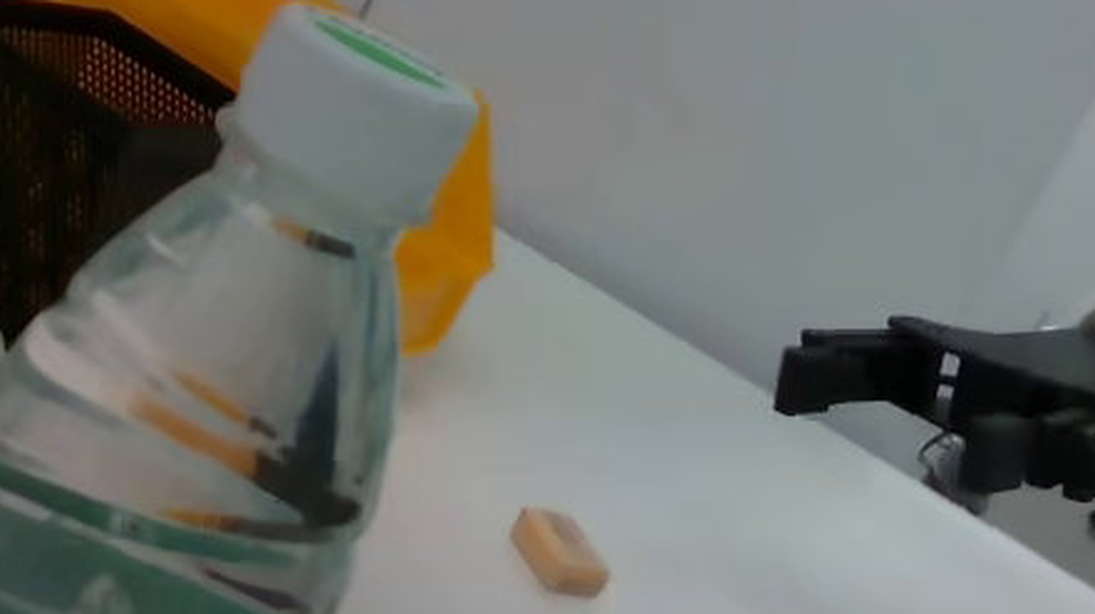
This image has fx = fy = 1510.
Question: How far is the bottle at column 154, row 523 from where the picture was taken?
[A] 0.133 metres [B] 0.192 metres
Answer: [B]

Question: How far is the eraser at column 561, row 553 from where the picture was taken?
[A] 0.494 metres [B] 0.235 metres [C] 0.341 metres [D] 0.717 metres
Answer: [A]

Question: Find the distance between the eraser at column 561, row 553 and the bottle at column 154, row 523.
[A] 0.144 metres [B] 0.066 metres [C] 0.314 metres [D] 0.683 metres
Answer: [C]

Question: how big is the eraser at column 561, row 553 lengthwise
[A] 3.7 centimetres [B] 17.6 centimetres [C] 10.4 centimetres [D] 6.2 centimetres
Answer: [A]

